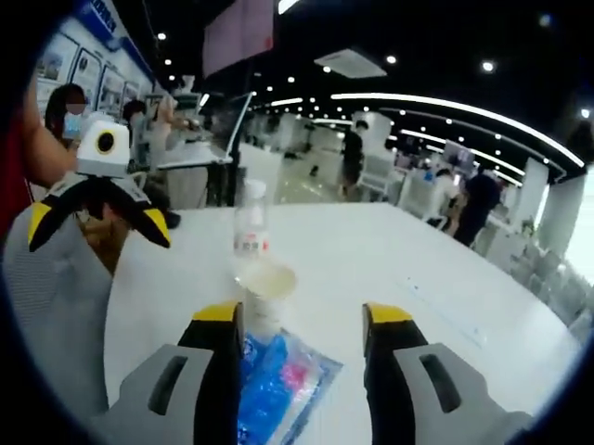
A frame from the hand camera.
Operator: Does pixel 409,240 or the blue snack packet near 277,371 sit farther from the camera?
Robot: Pixel 409,240.
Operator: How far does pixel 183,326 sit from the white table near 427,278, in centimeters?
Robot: 54.4 cm
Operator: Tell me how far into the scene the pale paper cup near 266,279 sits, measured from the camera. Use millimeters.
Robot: The pale paper cup near 266,279 sits about 241 mm away.
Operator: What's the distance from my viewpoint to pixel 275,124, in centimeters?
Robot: 468.6 cm, roughly.
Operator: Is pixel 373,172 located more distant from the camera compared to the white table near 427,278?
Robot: yes
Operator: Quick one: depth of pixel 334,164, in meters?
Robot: Its depth is about 4.896 m.
